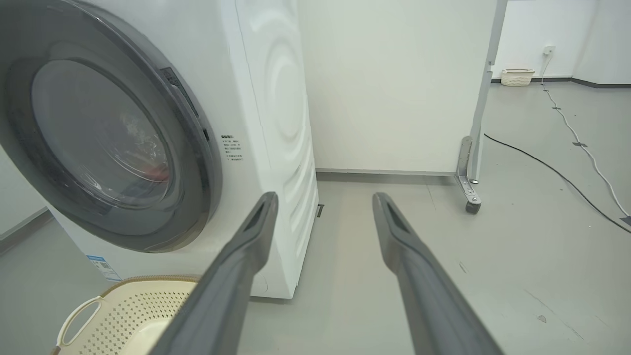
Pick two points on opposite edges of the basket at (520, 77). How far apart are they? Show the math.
Actual size ≈ 29.0 cm
Edge pixels: (501, 77), (531, 77)
Size in the image = 531 - 501 = 30 px
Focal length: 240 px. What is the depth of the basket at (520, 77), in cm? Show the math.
Distance from the camera = focal length · actual size / size in the image = 240 · 29.0 / 30 = 232.0 cm
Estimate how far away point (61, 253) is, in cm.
82.4
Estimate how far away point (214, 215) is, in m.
0.467
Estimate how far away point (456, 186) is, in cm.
97.5
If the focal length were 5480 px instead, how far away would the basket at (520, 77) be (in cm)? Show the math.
Distance from the camera = focal length · actual size / size in the image = 5480 · 29.0 / 30 = 5297.3 cm
